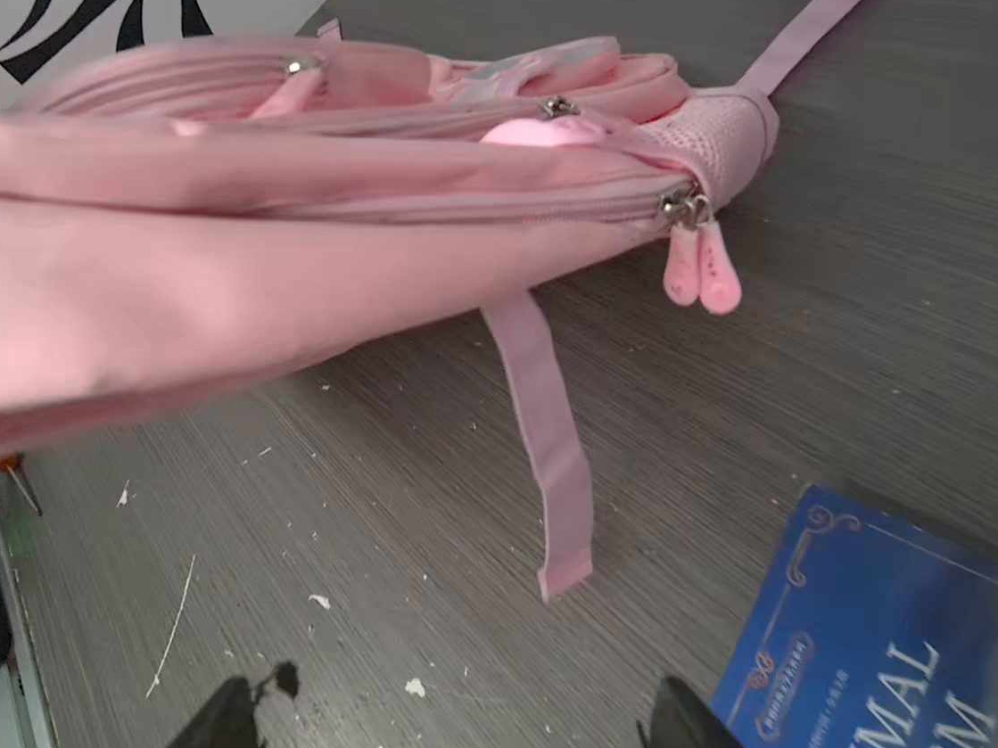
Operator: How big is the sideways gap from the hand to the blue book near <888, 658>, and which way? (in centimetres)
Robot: 15.9 cm to the right
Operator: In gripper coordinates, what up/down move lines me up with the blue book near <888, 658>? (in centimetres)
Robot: 10.0 cm down
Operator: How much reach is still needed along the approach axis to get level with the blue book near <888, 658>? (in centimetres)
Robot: 8.7 cm
